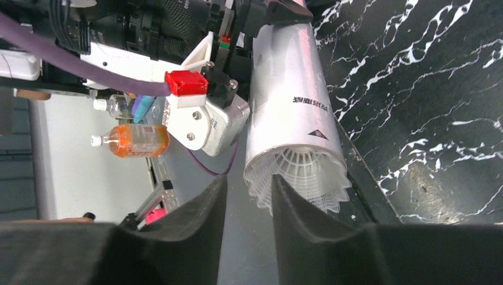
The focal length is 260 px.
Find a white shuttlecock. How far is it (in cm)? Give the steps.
Location: (308, 172)
Edge pixels: (248, 132), (331, 111)
Apparent size = sqrt((331 - 248)**2 + (132 - 111)**2) = 86 px
Actual size ~ 5.8 cm
Distance = focal length * actual size / apparent size = 260 * 5.8 / 86 = 17.5 cm
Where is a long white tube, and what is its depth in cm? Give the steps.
Location: (290, 89)
Edge pixels: (248, 130), (331, 112)
Apparent size = sqrt((331 - 248)**2 + (130 - 112)**2) = 85 px
Actual size ~ 5.7 cm
Distance = focal length * actual size / apparent size = 260 * 5.7 / 85 = 17.4 cm
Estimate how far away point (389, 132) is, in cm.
35.6
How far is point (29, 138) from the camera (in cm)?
197.1
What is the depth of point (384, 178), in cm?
36.1
